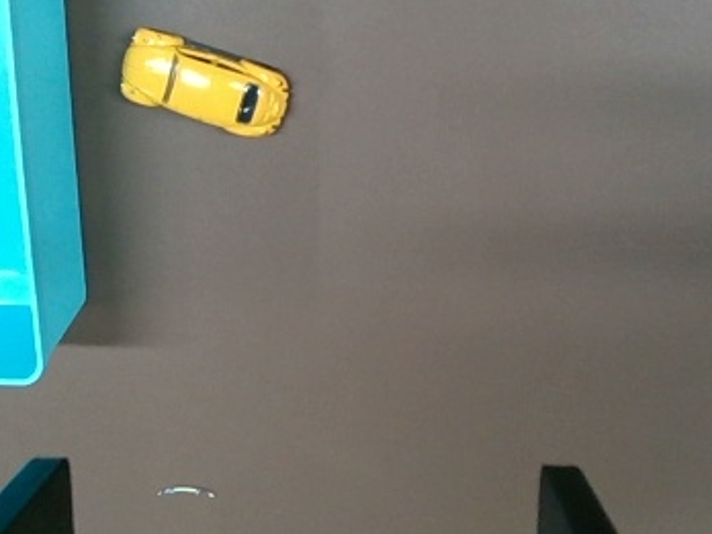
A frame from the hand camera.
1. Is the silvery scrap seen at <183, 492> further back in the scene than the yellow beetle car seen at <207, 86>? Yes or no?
yes
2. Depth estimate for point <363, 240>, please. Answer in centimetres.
approx. 54.3 cm
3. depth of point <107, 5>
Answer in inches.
approx. 19.6 in
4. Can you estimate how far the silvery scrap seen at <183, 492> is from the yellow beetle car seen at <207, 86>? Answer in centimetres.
approx. 31.0 cm
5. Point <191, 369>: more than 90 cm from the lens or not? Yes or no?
no
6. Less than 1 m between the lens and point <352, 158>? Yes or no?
yes
